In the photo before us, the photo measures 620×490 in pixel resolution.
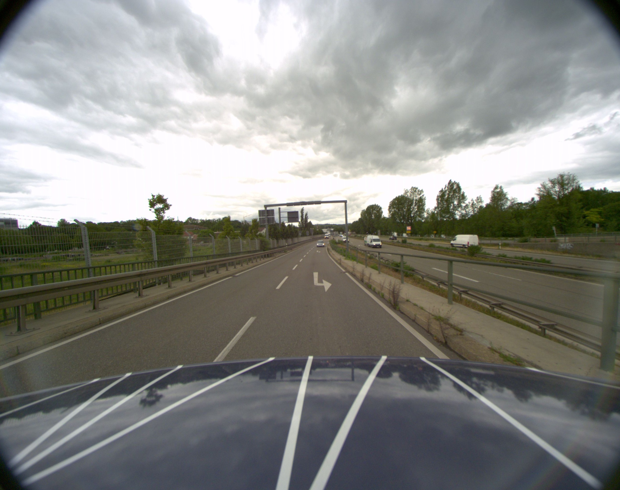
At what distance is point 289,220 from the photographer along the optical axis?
46988 millimetres

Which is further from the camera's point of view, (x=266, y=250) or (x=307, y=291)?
(x=266, y=250)

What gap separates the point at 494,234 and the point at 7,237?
264ft

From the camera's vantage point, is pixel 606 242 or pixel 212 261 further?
pixel 606 242

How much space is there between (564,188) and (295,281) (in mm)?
59076

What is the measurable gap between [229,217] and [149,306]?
14.0m

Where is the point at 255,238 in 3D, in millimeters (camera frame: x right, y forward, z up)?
(-6730, 26165, 1028)

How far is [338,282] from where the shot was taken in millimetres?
9336

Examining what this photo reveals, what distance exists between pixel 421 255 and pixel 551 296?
19786 mm

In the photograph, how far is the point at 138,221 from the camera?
414 inches

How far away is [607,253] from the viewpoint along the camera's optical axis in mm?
25345

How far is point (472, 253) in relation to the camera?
26.7 meters

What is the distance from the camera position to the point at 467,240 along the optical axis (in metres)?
41.2

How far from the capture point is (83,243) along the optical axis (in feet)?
19.2

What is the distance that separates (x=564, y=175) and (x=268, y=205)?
55.4 m

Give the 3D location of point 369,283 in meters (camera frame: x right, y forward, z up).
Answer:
(2.00, 7.48, -1.22)

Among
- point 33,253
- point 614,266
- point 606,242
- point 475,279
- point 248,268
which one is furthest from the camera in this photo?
point 606,242

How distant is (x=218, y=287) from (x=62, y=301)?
4.98 m

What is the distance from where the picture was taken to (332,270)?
44.3ft

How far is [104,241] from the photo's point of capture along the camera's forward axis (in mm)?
6455

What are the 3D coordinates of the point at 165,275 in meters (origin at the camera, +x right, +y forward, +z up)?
(-5.10, 7.61, -0.99)

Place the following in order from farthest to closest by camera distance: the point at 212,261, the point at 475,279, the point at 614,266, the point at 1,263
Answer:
the point at 614,266
the point at 475,279
the point at 212,261
the point at 1,263

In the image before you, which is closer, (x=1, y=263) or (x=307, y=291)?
(x=1, y=263)
